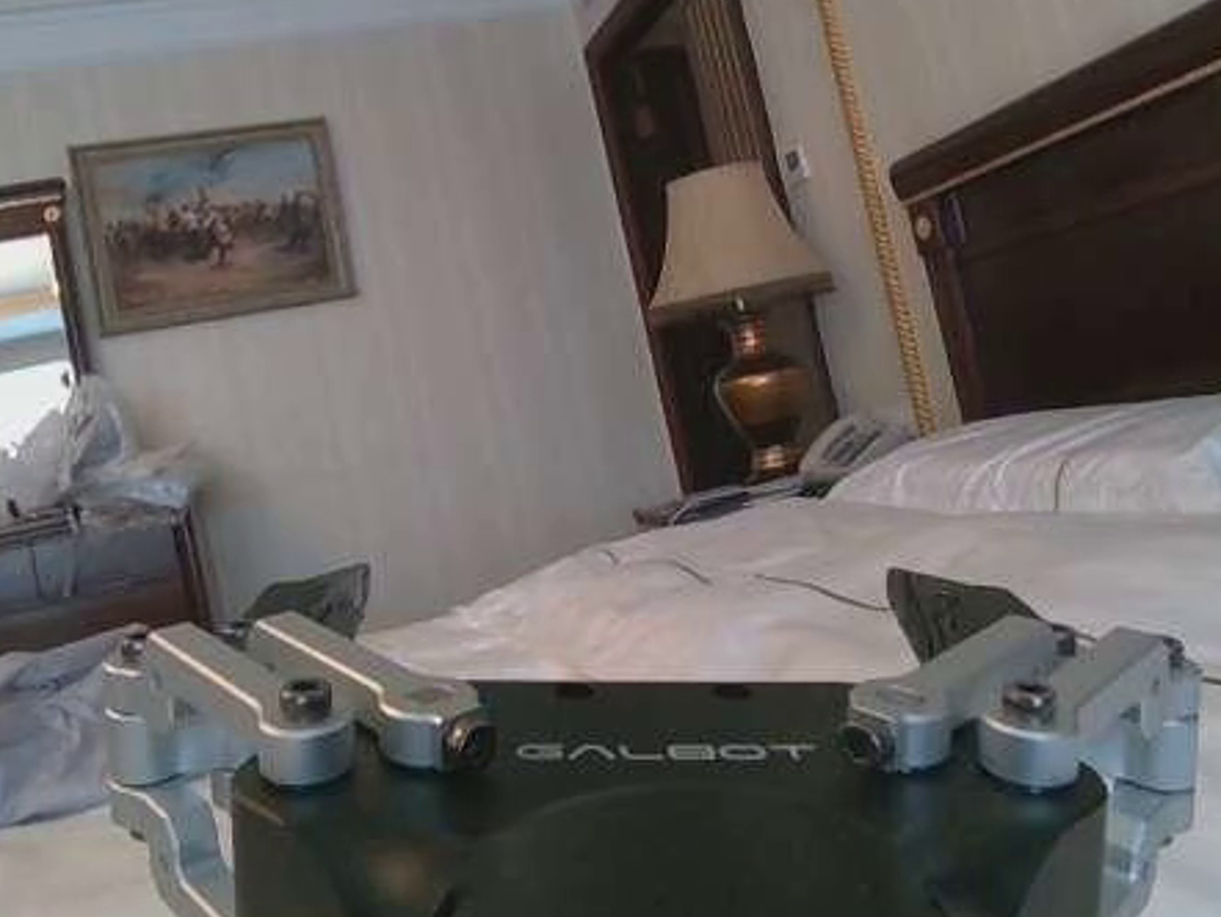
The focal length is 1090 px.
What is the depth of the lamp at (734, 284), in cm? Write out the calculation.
Physical size ≈ 59.5 cm
Endpoints: (674, 181), (803, 402)
Apparent size = √((803 - 674)² + (402 - 181)²) = 256 px
Distance from the camera = focal length × physical size / apparent size = 1090 × 59.5 / 256 = 253.3 cm
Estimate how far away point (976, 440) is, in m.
1.623
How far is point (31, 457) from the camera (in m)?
2.932
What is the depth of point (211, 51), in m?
3.580
